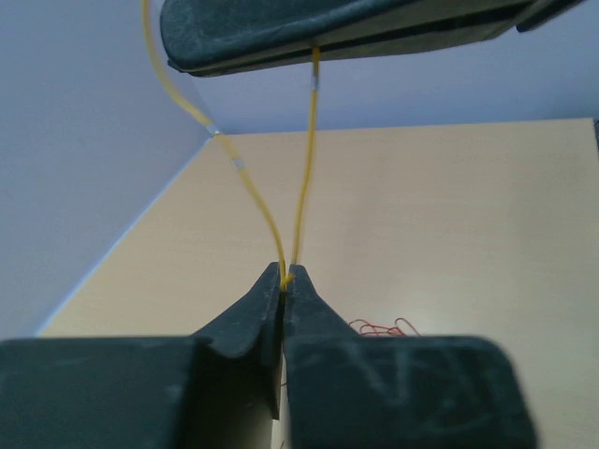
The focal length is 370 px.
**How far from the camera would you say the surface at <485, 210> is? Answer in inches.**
18.3 in

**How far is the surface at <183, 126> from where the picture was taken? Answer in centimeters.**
77.8 cm

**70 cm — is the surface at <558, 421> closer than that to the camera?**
yes

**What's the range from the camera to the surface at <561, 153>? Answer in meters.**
0.497 m

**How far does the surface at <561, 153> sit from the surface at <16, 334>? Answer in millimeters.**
812 mm

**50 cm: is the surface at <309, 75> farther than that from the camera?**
yes

